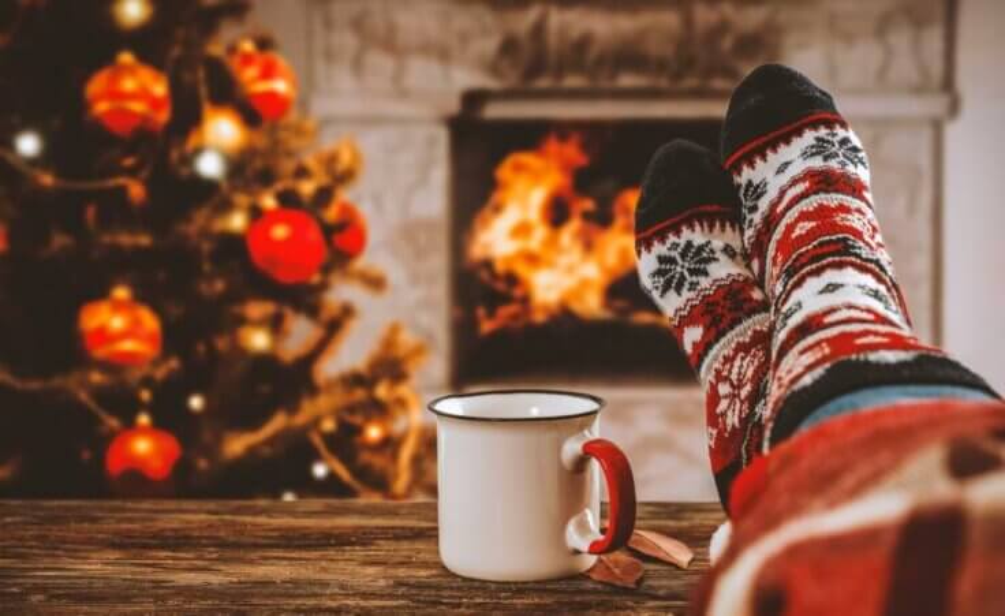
the red bauble ornament at pixel column 129, row 97 width across - 8.5cm
farther one between the knitted sock at pixel column 818, row 253 and the red bauble ornament at pixel column 129, row 97 - the red bauble ornament
